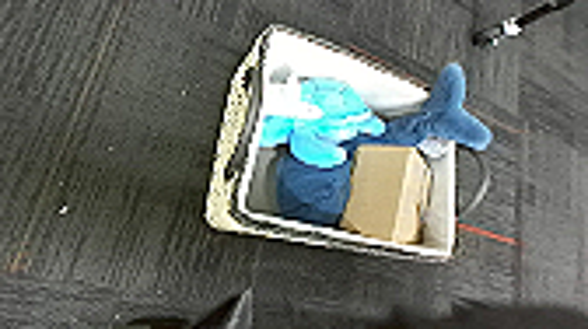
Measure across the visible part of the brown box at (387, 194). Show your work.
True size ≈ 12.6 cm
Edge pixels: (380, 236), (396, 149)
Apparent size = sqrt((396 - 380)^2 + (236 - 149)^2) = 88 px
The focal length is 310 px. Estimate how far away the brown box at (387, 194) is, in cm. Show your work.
Depth = focal length * true size / apparent size = 310 * 12.6 / 88 = 44.4 cm
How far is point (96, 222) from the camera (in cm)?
45.9
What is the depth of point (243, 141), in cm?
36.6
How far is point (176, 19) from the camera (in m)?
0.551
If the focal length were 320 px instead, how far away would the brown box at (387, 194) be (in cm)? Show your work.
Depth = focal length * true size / apparent size = 320 * 12.6 / 88 = 45.8 cm
